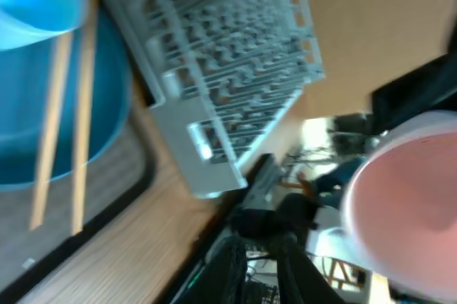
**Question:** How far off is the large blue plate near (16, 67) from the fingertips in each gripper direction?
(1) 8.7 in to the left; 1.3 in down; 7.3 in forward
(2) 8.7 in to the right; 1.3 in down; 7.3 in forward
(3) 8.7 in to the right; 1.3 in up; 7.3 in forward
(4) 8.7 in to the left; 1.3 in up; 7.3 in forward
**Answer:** 4

